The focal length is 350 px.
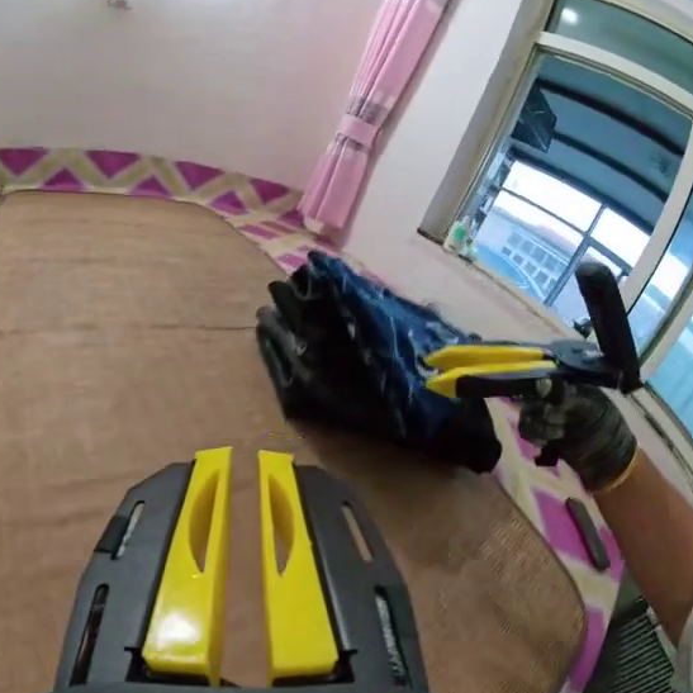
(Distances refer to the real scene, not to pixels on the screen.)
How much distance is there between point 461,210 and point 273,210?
0.934m

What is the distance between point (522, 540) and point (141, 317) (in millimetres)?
764

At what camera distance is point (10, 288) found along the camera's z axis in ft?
1.491

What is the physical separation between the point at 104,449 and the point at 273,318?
33.9 cm

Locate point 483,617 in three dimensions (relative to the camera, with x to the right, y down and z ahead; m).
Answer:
(0.198, 0.318, 0.354)

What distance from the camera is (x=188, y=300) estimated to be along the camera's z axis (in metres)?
0.666

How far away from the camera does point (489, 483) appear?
0.619 meters

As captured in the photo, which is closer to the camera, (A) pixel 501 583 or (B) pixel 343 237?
(A) pixel 501 583

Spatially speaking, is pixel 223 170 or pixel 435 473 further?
pixel 223 170

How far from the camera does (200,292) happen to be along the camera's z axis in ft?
2.380

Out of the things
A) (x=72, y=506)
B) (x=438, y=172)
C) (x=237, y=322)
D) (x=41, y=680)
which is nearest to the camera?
(x=41, y=680)

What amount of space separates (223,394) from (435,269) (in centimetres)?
119.2

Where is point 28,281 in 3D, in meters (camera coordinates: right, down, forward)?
(-0.564, -0.167, 0.491)

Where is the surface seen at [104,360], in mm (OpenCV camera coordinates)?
(-330, 3, 419)

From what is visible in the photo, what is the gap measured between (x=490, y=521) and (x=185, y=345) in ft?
1.894

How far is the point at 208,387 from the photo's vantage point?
475 mm

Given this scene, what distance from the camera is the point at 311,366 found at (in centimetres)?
48.7

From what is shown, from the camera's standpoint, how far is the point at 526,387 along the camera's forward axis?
285 millimetres

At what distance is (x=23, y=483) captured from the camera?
0.726 feet

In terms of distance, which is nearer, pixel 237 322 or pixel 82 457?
pixel 82 457

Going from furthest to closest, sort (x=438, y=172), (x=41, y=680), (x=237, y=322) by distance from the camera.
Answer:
1. (x=438, y=172)
2. (x=237, y=322)
3. (x=41, y=680)

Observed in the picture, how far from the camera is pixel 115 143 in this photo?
47.64 inches

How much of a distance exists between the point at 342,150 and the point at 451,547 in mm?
1667
